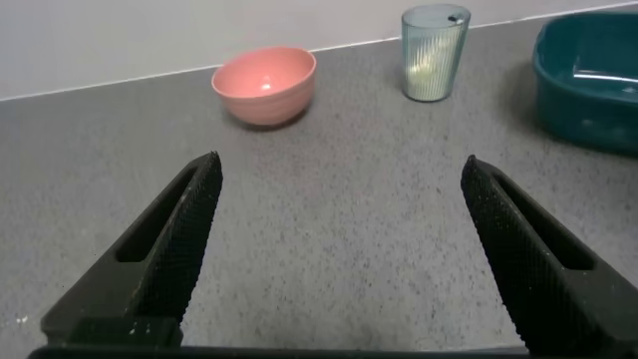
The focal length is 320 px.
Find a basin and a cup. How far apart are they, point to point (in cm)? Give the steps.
Basin: pixel (568, 74), depth ≈ 43.6 cm
Cup: pixel (433, 52), depth ≈ 40.6 cm
Offset across the image ≈ 19.8 cm
Depth offset = 43.6 - 40.6 = 3.0 cm
Distance = sqrt(offset across the image^2 + depth offset^2) = sqrt(19.8^2 + 3.0^2) = 20.0 cm
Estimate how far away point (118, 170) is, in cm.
45.5
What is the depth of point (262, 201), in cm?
36.9
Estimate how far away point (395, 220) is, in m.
0.32
